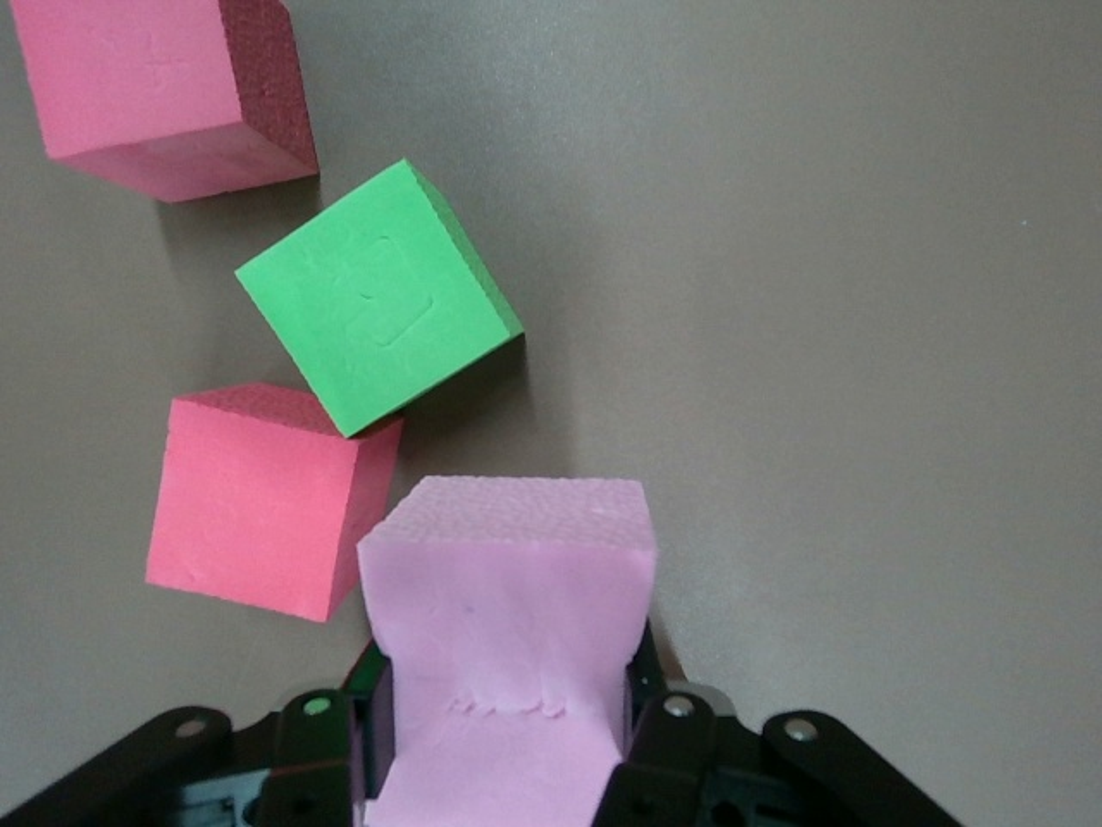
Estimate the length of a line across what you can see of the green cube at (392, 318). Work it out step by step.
Actual span ≈ 6.1 cm
Edge pixels: (323, 211), (436, 386)
Apparent span = sqrt((436 - 323)^2 + (386 - 211)^2) = 208 px
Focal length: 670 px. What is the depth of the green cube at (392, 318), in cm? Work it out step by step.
Distance = focal length * actual span / apparent span = 670 * 6.1 / 208 = 19.6 cm
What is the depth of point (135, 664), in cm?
28.0
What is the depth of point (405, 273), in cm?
19.7
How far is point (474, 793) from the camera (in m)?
0.136
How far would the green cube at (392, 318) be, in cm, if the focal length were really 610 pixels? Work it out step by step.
Distance = focal length * actual span / apparent span = 610 * 6.1 / 208 = 17.9 cm
